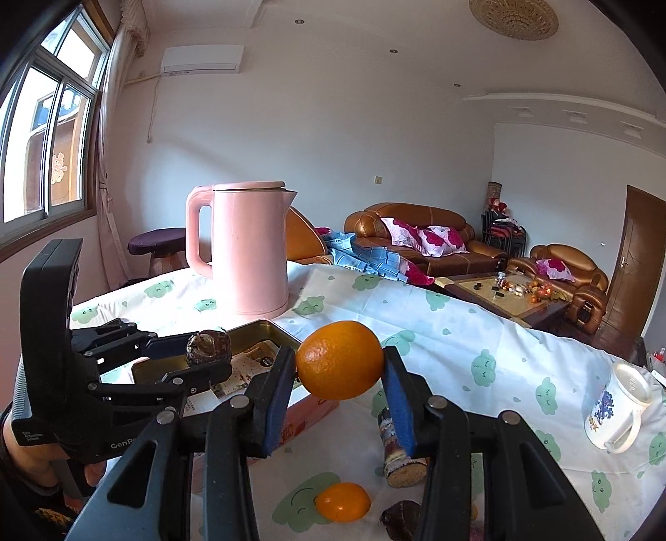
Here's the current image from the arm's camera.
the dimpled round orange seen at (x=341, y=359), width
38 mm.
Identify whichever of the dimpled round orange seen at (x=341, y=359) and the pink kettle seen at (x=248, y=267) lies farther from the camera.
The pink kettle.
